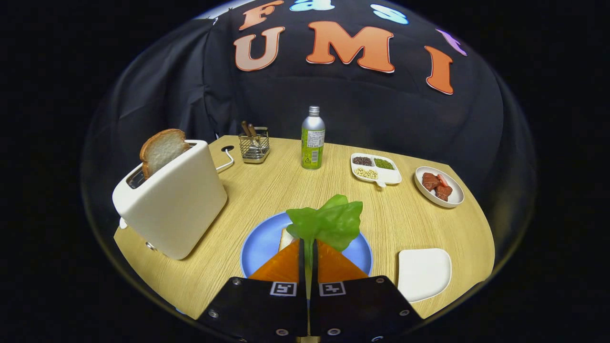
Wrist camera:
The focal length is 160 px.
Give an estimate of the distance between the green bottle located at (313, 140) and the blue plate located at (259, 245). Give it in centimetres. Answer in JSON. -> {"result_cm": 30.7}
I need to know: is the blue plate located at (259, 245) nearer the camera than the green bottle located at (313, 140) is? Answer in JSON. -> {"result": true}
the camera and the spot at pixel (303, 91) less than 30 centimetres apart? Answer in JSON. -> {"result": false}
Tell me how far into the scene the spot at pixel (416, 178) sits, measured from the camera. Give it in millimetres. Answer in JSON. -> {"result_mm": 400}
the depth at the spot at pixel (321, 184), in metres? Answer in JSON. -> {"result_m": 0.406}
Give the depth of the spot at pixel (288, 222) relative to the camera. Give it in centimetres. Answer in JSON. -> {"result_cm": 27.2}
